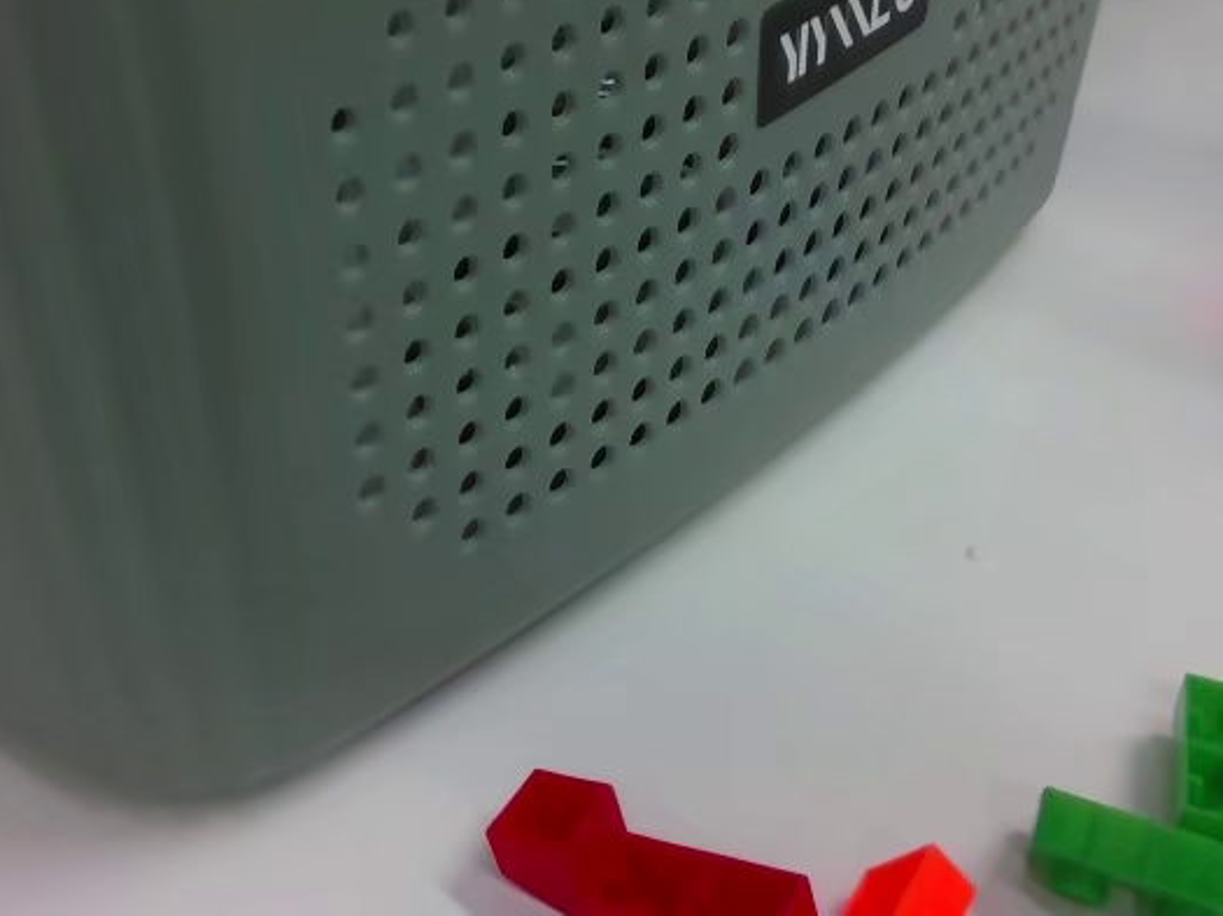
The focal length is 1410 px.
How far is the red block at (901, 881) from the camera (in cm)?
20.7
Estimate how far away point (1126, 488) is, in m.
0.31
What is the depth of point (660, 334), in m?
0.26
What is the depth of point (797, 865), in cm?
23.2
